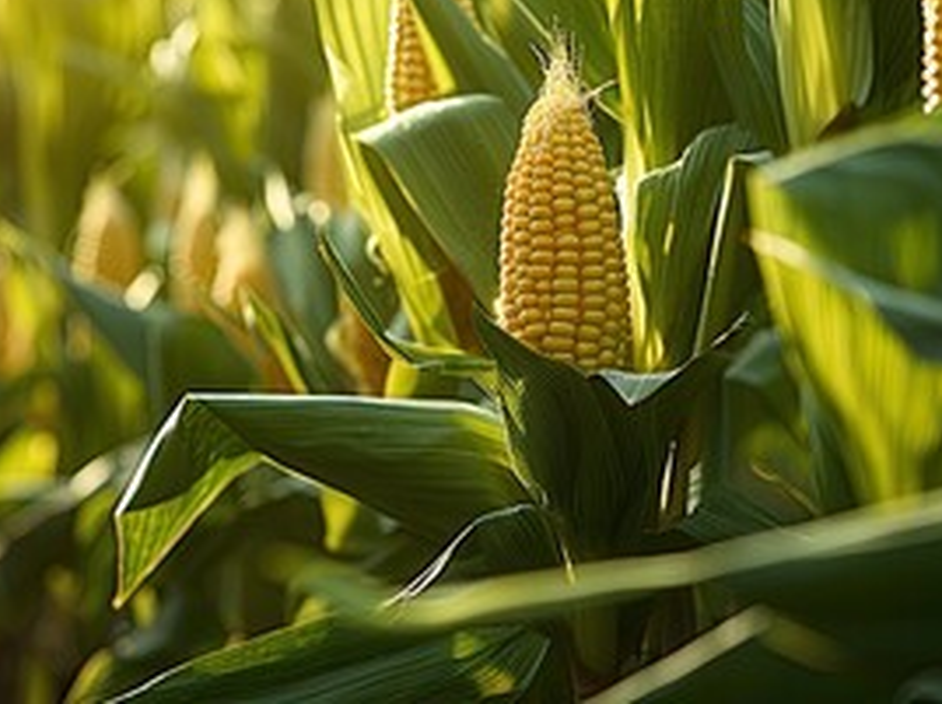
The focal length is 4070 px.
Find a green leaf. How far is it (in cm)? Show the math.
Position in the image: (320, 450)
Endpoints: (131, 481), (506, 450)
Size in the image = √((506 − 131)² + (481 − 450)²) = 376 px
Actual size ≈ 15.5 cm
Distance = focal length × actual size ÷ size in the image = 4070 × 15.5 ÷ 376 = 167.8 cm
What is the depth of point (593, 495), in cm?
164.5
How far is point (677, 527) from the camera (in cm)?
164.8
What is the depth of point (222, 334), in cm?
211.5
